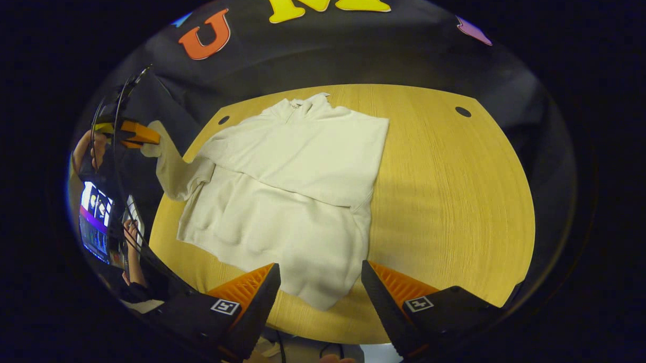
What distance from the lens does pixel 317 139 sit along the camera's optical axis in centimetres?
36.2

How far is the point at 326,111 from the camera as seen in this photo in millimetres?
416

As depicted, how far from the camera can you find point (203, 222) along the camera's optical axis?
28.9 centimetres

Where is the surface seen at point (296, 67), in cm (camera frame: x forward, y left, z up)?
(47.3, 9.1, 46.3)

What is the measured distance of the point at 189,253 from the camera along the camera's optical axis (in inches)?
10.94

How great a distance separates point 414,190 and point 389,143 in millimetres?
130

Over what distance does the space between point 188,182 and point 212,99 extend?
0.564 metres

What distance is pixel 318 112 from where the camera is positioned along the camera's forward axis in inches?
16.75

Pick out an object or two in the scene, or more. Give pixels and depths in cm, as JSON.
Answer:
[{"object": "desk", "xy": [451, 205], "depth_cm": 23.1}, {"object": "single garment", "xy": [293, 200], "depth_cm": 28.1}]

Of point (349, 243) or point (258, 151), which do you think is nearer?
point (349, 243)

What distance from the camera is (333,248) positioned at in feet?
0.749

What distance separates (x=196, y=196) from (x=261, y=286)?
0.392 meters

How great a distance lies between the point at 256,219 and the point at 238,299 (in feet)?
0.709

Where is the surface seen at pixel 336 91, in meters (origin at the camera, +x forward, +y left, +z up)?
(0.503, -0.047, 0.348)

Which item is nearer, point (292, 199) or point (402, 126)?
point (292, 199)

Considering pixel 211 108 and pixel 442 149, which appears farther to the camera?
pixel 211 108

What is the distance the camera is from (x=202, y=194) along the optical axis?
35.2 centimetres

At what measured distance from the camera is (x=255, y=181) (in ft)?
1.100
